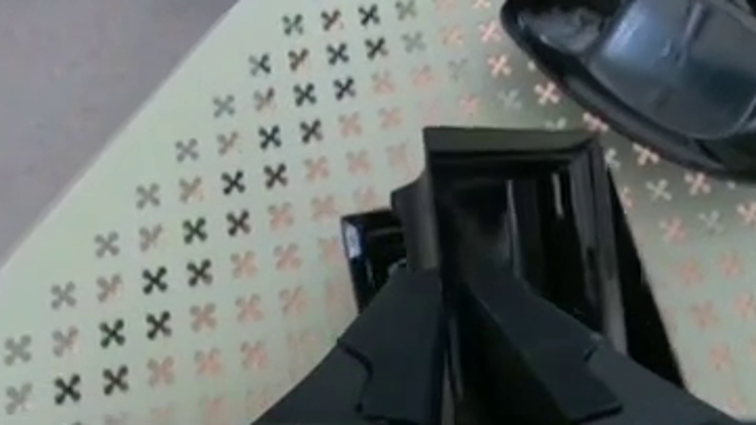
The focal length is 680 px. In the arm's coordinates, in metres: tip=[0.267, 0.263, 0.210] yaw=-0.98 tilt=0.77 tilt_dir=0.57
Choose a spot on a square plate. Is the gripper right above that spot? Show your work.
Square plate: pixel (509, 227)
Spot straight below the gripper: (416, 344)
Gap right in the image: about 0.014 m
Gap up in the image: about 0.011 m
Image right, in the arm's axes = (cos(yaw), sin(yaw)) = (cos(-0.98), sin(-0.98)) = (0.557, -0.830)
Image up, in the arm's axes = (-sin(yaw), cos(yaw)) = (0.830, 0.557)
Move = gap right * image right + gap up * image up = 0.014 * (0.557, -0.830) + 0.011 * (0.830, 0.557) = (0.017, -0.005) m
Target = tip + move = (0.267, 0.263) + (0.017, -0.005) = (0.284, 0.258) m
Length of the move = sqrt(0.017^2 + (-0.005)^2) = 0.018 m
Lined up (within 0.02 m)? 0.018 < 0.02, so yes
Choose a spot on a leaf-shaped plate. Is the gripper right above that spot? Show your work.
Leaf-shaped plate: pixel (729, 30)
Spot straight below the gripper: (416, 344)
Gap right in the image: about 0.082 m
Gap up in the image: about 0.075 m
Image right, in the arm's axes = (cos(yaw), sin(yaw)) = (cos(-0.98), sin(-0.98)) = (0.557, -0.830)
Image up, in the arm's axes = (-sin(yaw), cos(yaw)) = (0.830, 0.557)
Move = gap right * image right + gap up * image up = 0.082 * (0.557, -0.830) + 0.075 * (0.830, 0.557) = (0.108, -0.026) m
Target = tip + move = (0.267, 0.263) + (0.108, -0.026) = (0.375, 0.237) m
Length of the move = sqrt(0.108^2 + (-0.026)^2) = 0.111 m
Lined up (within 0.02 m)? 0.111 >= 0.02, so no
